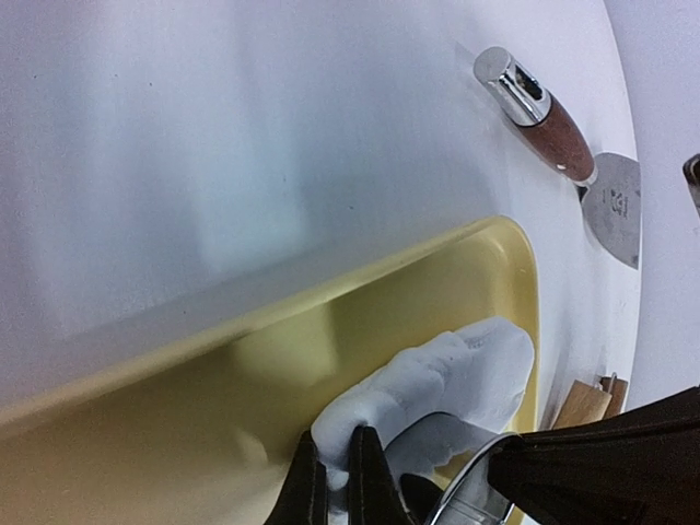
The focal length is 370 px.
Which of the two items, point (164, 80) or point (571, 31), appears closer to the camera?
point (164, 80)

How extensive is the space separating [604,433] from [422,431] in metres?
0.06

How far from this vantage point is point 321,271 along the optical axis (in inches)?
3.81

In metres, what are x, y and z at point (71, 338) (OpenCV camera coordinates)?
(-0.055, 0.017, 0.061)

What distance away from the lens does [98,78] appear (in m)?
0.06

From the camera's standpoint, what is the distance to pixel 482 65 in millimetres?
125

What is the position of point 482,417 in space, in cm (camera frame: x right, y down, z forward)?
(5.4, 6.2, 12.6)

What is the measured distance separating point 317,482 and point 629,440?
9.6 centimetres

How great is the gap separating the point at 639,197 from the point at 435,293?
0.802 ft

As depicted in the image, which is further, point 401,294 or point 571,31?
point 571,31

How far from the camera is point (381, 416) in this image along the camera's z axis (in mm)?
97

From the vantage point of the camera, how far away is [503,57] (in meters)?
0.12

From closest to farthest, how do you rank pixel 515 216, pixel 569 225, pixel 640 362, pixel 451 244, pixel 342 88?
pixel 342 88, pixel 451 244, pixel 515 216, pixel 569 225, pixel 640 362

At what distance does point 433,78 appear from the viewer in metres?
0.12

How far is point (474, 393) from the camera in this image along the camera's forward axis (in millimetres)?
121

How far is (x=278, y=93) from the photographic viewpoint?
8.8 centimetres

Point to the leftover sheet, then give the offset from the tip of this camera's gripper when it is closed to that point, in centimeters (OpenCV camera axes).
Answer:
[459,366], offset (3.9, -1.5, 2.1)

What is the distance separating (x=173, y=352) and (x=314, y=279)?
0.131ft
